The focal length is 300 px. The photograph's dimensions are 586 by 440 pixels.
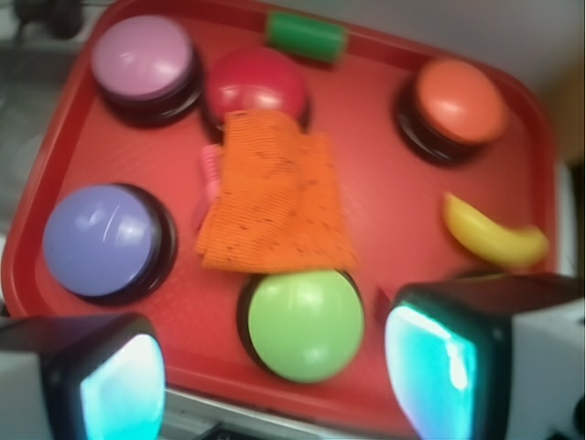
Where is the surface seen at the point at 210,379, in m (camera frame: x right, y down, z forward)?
(-0.043, 0.098, 0.186)

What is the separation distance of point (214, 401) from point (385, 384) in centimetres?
11.6

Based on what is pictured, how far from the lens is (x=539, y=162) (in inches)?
9.65

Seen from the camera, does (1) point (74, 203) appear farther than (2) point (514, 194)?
No

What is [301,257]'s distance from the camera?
18.0 centimetres

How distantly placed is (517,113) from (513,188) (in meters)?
0.077

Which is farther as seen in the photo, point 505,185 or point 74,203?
point 505,185

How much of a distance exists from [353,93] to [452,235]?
0.140 meters

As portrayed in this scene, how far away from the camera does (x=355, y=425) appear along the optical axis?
189 mm

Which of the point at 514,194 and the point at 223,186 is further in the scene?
the point at 514,194

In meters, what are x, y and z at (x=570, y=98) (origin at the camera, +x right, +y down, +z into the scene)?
(0.252, -0.109, 0.228)

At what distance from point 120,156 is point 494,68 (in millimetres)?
331

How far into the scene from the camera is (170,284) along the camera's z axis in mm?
209

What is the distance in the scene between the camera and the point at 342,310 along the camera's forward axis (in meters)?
0.180

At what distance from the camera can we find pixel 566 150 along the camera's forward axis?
23.8cm

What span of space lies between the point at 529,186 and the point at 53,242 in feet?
1.205

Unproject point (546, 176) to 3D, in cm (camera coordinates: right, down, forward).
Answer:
(22.9, -4.1, 23.9)

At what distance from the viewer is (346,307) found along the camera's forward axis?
0.593ft

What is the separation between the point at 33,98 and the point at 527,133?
0.438m

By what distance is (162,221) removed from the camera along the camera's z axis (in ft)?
0.663

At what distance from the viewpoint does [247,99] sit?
20.0cm
